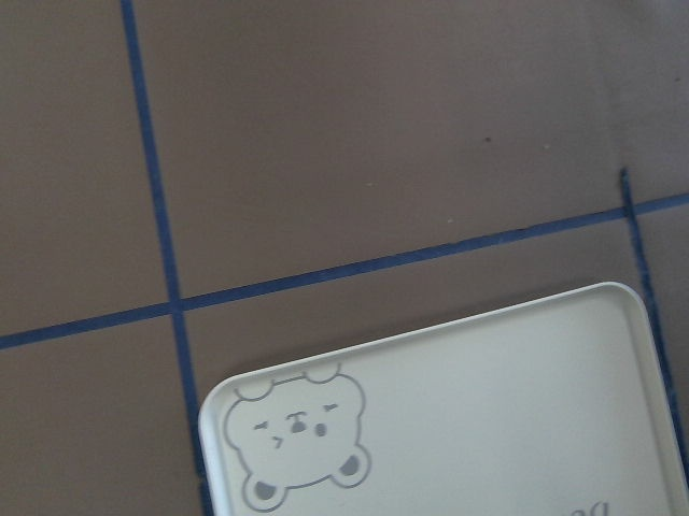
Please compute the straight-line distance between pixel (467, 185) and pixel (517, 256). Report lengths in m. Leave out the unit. 0.076
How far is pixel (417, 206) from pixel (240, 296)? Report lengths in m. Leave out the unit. 0.167
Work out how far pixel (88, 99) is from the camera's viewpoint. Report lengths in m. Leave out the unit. 0.411
